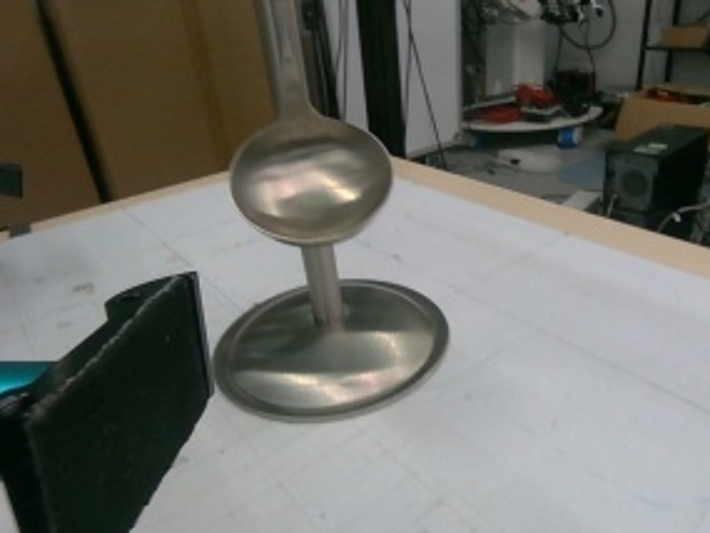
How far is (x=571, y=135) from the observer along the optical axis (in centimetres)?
281.4

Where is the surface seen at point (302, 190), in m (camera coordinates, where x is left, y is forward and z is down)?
(0.026, 0.280, -0.039)

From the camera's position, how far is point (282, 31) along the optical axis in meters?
0.265

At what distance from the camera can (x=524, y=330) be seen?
33.2cm

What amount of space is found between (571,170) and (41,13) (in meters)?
2.139

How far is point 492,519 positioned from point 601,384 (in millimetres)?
105

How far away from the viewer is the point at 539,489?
228mm

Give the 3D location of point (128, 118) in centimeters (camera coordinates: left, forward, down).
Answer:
(73.3, 184.5, -48.4)

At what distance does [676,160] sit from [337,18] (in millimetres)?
1189

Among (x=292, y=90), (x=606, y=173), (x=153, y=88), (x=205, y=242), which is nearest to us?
(x=292, y=90)

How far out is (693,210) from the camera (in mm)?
1528

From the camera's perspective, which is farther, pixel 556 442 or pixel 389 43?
pixel 389 43

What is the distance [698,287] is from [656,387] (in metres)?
0.120

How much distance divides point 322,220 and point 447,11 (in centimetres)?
259.2

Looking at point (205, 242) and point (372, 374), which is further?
point (205, 242)

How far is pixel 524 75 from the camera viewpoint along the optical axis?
3.026 metres

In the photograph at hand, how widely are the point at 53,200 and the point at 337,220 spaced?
188.6 cm

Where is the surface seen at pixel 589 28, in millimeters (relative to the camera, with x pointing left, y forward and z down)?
(-1417, 3151, -1441)

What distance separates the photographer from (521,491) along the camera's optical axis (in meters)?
0.228

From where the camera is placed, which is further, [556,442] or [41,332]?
[41,332]

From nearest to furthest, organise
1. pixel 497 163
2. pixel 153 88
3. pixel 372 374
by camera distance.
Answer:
pixel 372 374, pixel 153 88, pixel 497 163

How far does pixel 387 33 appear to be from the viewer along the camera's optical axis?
54.60 inches

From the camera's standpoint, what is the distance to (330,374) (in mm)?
312
